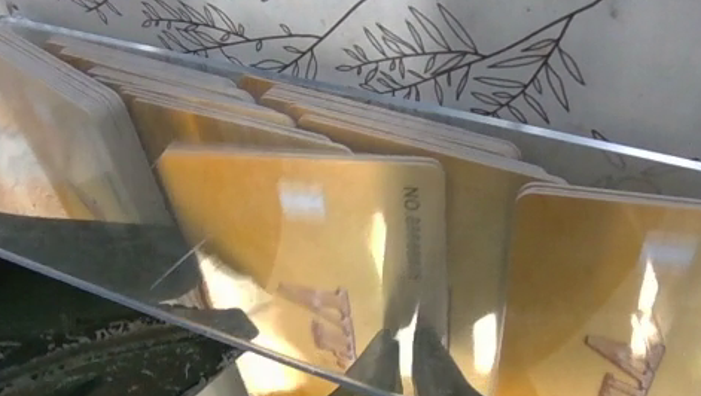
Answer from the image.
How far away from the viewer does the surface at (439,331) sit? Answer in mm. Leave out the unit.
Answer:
137
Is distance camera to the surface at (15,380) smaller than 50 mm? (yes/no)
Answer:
No
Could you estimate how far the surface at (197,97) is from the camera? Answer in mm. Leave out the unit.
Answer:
142
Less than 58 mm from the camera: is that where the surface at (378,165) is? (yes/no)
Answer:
No
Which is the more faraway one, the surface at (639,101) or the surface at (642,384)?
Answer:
surface at (642,384)
